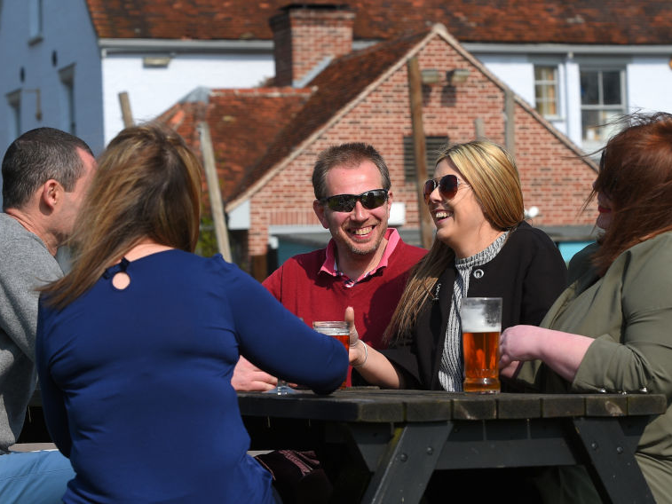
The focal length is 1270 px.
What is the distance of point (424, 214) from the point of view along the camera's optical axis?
1762 cm

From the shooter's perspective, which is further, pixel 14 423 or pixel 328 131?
pixel 328 131

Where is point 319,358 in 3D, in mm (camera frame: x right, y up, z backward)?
(-45, -284, -3394)

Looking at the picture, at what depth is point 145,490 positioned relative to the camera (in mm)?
3169

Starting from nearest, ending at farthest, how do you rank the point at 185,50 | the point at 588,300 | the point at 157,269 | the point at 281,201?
the point at 157,269
the point at 588,300
the point at 281,201
the point at 185,50

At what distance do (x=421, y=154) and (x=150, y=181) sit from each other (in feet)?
47.9

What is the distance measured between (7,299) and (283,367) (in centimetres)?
117

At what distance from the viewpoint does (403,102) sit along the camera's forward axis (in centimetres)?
2303

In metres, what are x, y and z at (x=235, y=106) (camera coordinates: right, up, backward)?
(-1.99, 2.87, -25.10)

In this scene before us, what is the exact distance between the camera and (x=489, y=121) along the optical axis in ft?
76.8

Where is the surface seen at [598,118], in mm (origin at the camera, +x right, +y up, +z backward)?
(5704, 2900, -27375)

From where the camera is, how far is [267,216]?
22.2 metres

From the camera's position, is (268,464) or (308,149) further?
(308,149)

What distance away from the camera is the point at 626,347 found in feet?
11.6

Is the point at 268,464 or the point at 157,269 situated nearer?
the point at 157,269

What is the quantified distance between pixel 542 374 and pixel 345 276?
5.75ft

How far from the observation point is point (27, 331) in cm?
400

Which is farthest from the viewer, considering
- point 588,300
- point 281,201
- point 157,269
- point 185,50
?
point 185,50

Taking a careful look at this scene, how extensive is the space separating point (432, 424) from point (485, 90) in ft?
67.3

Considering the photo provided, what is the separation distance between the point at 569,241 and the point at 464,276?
53.9ft

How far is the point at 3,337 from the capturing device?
4105 mm

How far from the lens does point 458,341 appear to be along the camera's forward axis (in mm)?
4552

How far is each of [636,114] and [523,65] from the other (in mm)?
23308
